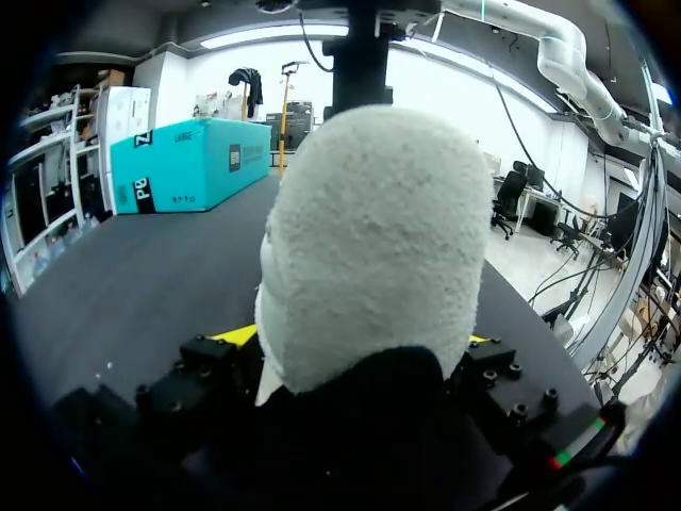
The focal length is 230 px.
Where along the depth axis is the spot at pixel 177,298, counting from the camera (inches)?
The depth is 5.5 in.
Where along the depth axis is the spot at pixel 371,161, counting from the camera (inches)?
The depth is 1.8 in.
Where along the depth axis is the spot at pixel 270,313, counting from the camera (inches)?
The depth is 2.4 in.
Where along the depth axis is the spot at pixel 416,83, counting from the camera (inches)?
The depth is 93.8 in.
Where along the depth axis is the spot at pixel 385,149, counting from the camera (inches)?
The depth is 1.8 in.
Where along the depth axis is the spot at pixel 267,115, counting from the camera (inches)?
The depth is 92.7 in.
